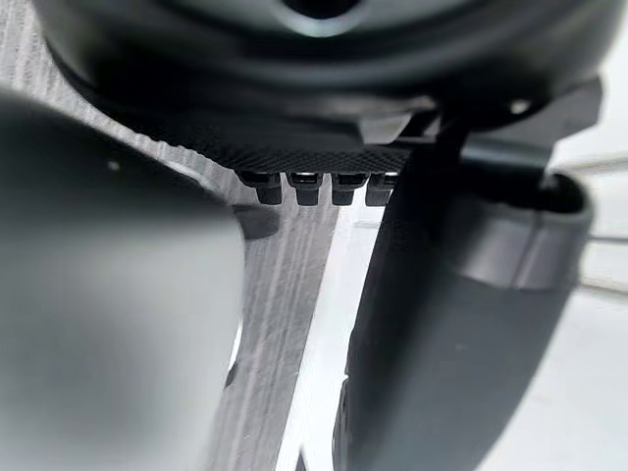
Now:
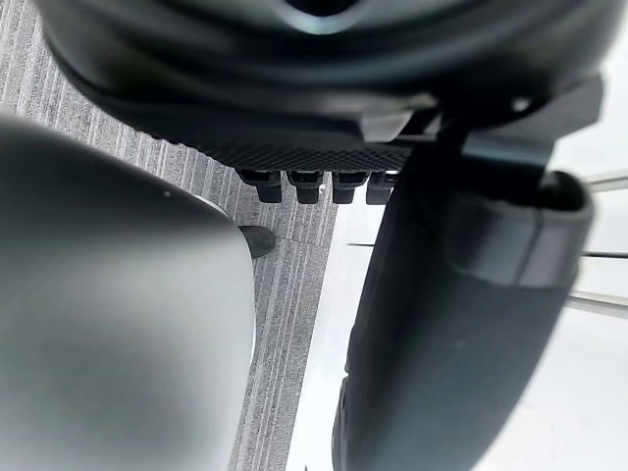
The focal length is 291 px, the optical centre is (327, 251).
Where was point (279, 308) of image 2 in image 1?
[280, 288]
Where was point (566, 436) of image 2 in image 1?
[580, 433]
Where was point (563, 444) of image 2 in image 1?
[576, 441]
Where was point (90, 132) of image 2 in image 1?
hidden
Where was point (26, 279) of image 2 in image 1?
out of view
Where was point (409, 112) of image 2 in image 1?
on the gripper
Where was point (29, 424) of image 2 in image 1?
out of view
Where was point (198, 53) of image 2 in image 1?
on the gripper
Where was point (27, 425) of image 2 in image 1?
out of view
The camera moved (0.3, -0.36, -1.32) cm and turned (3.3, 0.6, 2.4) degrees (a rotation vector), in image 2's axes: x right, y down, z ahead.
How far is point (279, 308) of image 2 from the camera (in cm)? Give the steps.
In image 1: (280, 288)
Lens distortion: small
Without the rotation = (280, 288) rotated by (-3.3, -0.6, -2.4) degrees = (278, 307)
Shift in x = 278 − 279 = -1 px, too small to triangulate
Depth ≈ 64.3 cm
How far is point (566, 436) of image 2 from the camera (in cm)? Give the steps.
In image 1: (580, 433)
Lens distortion: small
Without the rotation = (580, 433) rotated by (-3.3, -0.6, -2.4) degrees = (592, 444)
Shift in x = 592 − 566 = 26 px
Pixels from centre = 592 − 327 = 265 px
Depth = (focal length × move right − pixels from centre × move ahead) / shift = (291 × 0.3 − 265 × (-1.32)) / 26 = (87.3 − (-349.8)) / 26 = 437.1 / 26 = 16.8 cm
